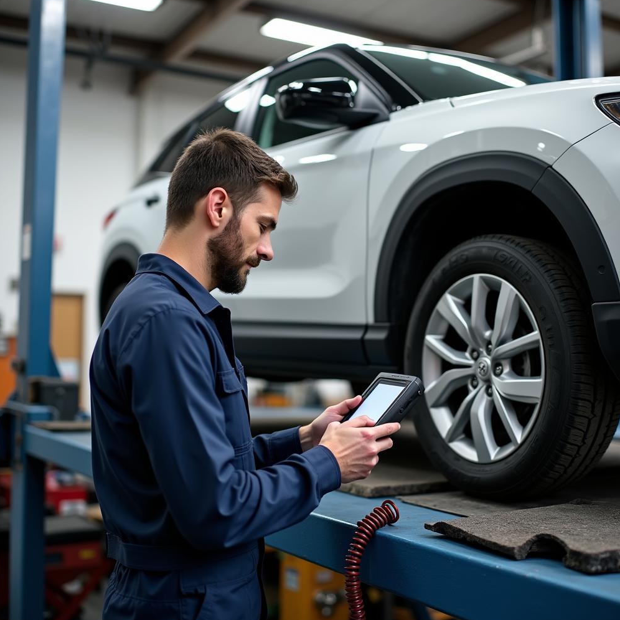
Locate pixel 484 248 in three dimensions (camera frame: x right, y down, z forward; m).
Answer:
(0.42, -0.15, 1.75)

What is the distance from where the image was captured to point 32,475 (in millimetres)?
3388

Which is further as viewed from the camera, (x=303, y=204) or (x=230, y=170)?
(x=303, y=204)

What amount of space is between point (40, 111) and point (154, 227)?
2.49ft

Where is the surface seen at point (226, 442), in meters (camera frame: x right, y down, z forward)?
(-0.14, 0.21, 1.18)

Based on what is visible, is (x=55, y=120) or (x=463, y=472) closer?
(x=463, y=472)

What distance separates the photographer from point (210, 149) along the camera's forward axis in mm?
1396

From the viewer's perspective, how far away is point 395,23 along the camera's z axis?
9.91m

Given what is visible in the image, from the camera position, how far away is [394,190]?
2058 mm

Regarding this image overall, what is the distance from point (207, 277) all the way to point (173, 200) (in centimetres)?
16

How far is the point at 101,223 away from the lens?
11110 millimetres

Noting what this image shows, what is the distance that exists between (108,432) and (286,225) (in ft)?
4.29

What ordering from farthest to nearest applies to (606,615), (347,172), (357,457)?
1. (347,172)
2. (357,457)
3. (606,615)

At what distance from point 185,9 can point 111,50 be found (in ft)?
6.22

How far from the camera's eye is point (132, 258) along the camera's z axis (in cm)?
353

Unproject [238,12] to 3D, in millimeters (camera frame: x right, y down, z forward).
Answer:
(-941, -3897, 9534)

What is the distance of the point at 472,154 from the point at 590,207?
1.26 ft

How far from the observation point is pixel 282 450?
1629 mm

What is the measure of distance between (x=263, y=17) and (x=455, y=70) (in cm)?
779

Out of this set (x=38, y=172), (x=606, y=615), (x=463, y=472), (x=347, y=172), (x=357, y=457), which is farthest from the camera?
(x=38, y=172)

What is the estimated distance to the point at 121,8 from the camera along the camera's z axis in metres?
9.65

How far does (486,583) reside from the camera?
3.93 feet

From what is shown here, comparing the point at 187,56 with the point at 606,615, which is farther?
the point at 187,56
